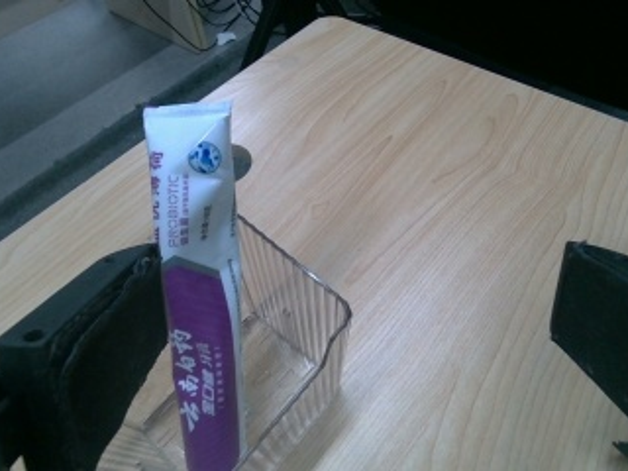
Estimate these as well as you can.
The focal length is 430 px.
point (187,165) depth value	6.4 inches
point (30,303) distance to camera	11.9 inches
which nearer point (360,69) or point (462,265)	Point (462,265)
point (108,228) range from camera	13.3 inches
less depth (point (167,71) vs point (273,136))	Point (273,136)
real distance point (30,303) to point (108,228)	3.0 inches
